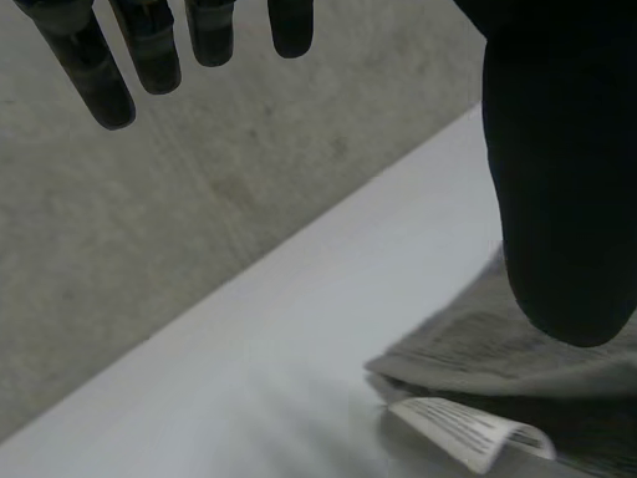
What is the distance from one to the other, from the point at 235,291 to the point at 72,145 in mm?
258

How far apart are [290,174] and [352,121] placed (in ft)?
0.44

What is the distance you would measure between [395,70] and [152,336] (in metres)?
0.54

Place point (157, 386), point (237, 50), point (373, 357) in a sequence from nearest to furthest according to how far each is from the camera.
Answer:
point (373, 357), point (157, 386), point (237, 50)

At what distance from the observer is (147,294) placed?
2.010 feet

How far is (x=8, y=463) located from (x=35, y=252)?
0.737 feet

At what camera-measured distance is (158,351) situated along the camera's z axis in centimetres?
56.0

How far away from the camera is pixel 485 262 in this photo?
1.279 ft

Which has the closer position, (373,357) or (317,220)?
(373,357)

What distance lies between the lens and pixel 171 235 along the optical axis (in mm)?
623

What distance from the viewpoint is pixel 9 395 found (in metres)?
0.55

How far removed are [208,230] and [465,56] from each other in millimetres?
537

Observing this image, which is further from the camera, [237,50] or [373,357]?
[237,50]

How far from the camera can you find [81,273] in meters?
0.57

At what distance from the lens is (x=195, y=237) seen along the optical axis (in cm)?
63.8

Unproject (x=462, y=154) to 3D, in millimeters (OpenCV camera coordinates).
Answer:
(191, -112, 653)

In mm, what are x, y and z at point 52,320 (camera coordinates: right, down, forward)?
(-312, 96, 563)

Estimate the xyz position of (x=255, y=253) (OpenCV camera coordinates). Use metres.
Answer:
(-0.087, 0.020, 0.679)

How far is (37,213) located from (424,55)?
2.020 ft

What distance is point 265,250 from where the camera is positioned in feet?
2.25

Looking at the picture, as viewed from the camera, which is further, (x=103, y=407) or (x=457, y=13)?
(x=457, y=13)

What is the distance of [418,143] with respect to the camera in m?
0.80

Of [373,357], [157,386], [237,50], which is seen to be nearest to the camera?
[373,357]
